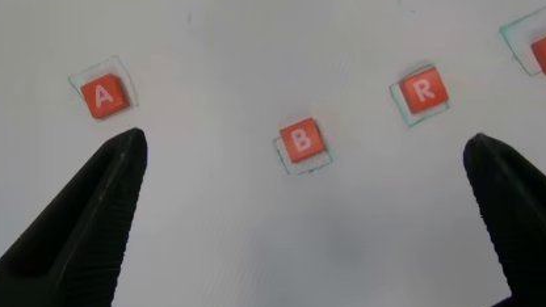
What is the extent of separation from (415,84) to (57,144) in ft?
1.022

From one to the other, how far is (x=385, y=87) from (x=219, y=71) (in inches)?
5.62

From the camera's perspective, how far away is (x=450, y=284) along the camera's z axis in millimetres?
357

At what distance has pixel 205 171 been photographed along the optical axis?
366mm

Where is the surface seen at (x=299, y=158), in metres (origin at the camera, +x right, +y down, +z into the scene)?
(0.022, 0.004, 0.349)

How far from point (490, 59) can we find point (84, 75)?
0.352 m

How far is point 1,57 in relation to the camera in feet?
1.231

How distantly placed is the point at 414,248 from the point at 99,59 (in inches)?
12.53

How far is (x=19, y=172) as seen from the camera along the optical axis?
37.1cm

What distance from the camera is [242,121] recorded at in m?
0.367

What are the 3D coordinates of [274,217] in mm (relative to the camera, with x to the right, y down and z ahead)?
(2, 55, 363)

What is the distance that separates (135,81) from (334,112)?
17.4cm

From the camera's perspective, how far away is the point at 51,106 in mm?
372

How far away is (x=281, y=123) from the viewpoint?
36.6 cm

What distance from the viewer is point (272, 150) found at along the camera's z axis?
36.5cm

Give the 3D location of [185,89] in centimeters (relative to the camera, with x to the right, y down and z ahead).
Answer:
(-7.6, -5.5, 36.9)

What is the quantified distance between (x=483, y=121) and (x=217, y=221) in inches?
9.55

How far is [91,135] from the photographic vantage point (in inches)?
14.56
